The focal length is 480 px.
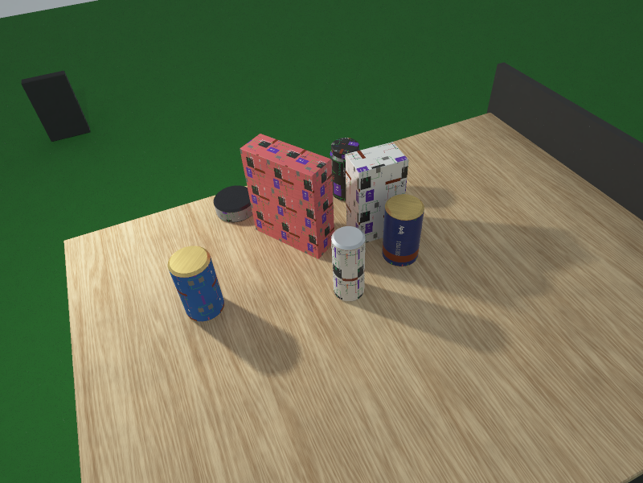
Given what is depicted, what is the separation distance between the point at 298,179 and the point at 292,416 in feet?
1.197

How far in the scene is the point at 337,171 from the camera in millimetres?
953

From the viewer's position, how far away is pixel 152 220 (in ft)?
3.266

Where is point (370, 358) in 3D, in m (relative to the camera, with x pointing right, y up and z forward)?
(0.076, -0.181, 0.739)

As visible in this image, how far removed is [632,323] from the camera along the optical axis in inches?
29.96

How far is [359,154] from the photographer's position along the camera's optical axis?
830 mm

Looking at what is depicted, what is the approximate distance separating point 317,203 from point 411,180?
1.066ft

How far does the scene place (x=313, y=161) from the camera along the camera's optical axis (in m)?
0.785

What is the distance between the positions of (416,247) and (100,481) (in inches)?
23.34

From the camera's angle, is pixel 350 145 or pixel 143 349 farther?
pixel 350 145

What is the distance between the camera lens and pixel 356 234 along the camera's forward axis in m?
0.743

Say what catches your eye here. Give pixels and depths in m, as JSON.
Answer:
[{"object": "can", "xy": [402, 229], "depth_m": 0.801}, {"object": "box", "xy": [290, 193], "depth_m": 0.817}]

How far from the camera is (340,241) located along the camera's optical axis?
73.3cm

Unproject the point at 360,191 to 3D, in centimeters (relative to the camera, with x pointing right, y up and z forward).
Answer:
(6.7, 8.5, 82.4)

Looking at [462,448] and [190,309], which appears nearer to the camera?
[462,448]

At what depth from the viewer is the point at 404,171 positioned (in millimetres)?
829

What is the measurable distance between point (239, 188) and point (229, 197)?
0.032 metres

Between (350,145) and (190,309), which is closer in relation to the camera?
(190,309)
